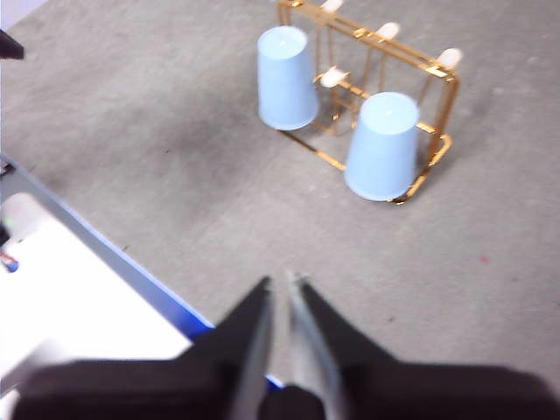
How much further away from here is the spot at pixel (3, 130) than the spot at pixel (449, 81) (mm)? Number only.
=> 249
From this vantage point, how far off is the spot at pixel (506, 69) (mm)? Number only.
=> 577
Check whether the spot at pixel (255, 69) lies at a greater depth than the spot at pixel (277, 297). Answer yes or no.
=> yes
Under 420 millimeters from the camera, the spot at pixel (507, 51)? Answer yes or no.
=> no
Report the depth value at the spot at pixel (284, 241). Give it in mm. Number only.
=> 501
